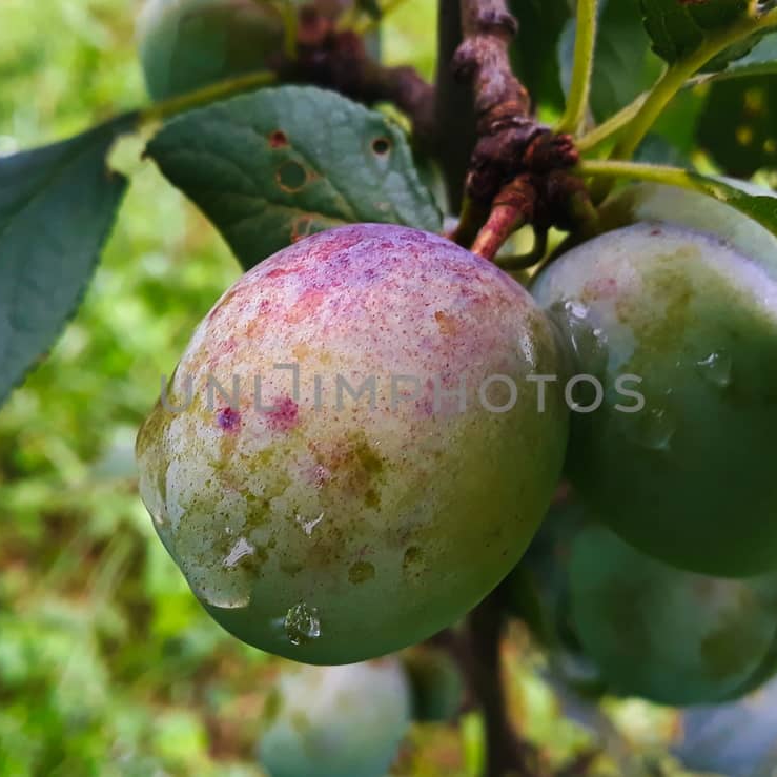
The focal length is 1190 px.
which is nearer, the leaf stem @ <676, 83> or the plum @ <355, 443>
The plum, I think.
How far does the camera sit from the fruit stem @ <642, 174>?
That's 12.6 cm.
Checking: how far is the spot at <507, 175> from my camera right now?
It's 13.0 cm away.
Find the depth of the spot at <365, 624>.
It's about 10.4 cm away.
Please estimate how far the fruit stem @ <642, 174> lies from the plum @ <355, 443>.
It's about 4.7 cm.
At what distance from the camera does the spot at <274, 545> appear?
Depth: 10.2 cm.
